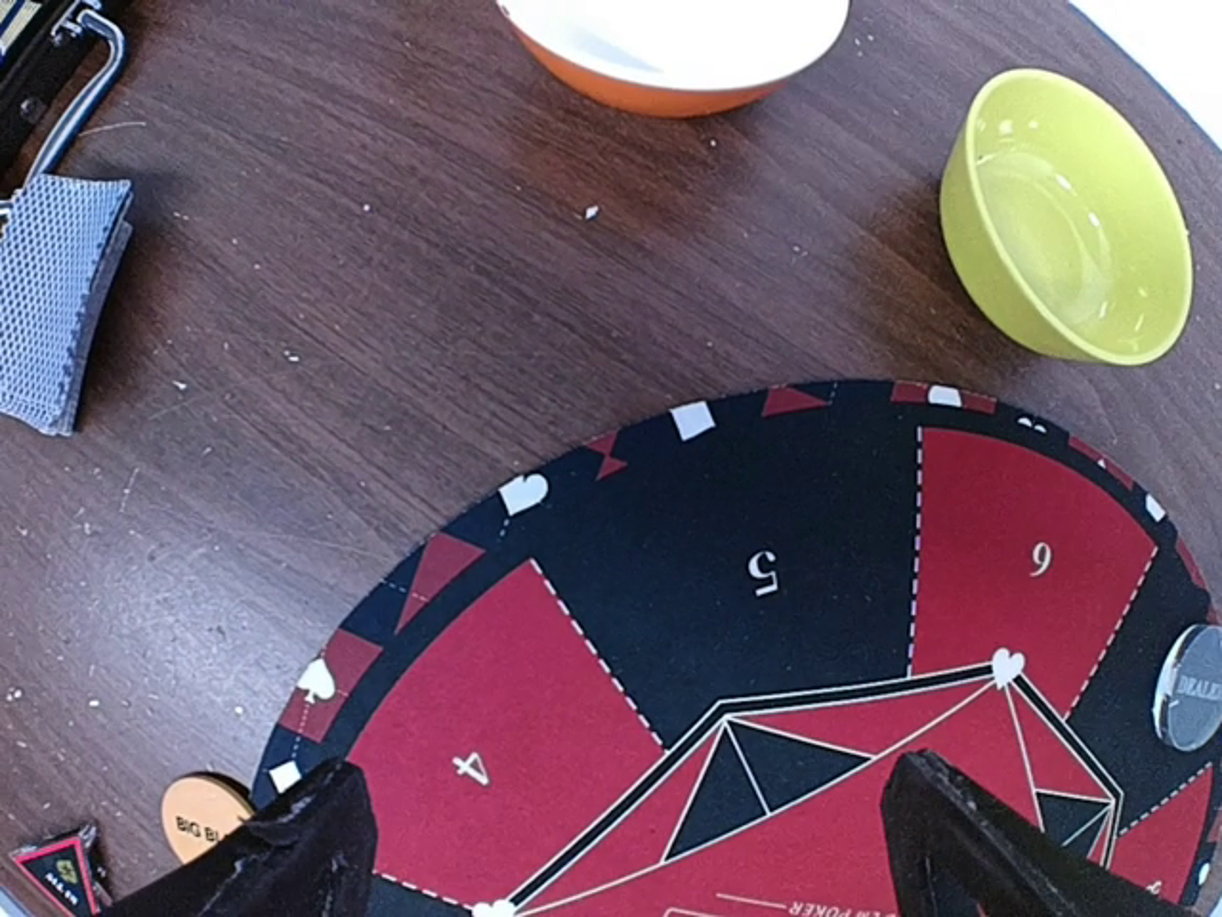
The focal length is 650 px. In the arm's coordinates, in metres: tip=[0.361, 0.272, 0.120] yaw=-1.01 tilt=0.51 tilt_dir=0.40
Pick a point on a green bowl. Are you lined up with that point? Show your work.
Green bowl: at (1070, 220)
Going straight down, the gripper lands at: (599, 661)
Offset right in the image ≈ 0.194 m
Offset up in the image ≈ 0.157 m
Image right, in the arm's axes = (cos(yaw), sin(yaw)) = (cos(-1.01), sin(-1.01)) = (0.532, -0.847)
Image up, in the arm's axes = (-sin(yaw), cos(yaw)) = (0.847, 0.532)
Move = offset right × image right + offset up × image up = 0.194 × (0.532, -0.847) + 0.157 × (0.847, 0.532) = (0.236, -0.081) m
Target = tip + move = (0.361, 0.272) + (0.236, -0.081) = (0.597, 0.191) m
Distance to move = √(0.236² + (-0.081)²) = 0.250 m
Lined up (within 0.02 m)? 0.250 ≥ 0.02, so no
